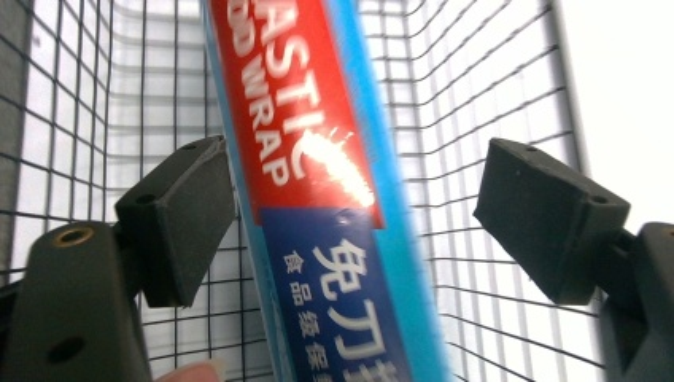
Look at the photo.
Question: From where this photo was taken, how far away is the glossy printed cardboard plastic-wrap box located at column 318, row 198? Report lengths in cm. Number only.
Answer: 9.3

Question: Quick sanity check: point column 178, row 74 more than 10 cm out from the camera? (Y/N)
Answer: Y.

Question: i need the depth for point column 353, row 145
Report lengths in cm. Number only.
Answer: 9.7

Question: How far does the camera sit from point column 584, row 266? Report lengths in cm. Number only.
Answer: 7.6

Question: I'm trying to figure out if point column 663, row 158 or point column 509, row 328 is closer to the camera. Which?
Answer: point column 509, row 328

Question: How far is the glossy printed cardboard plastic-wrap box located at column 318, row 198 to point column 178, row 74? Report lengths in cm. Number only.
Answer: 9.9

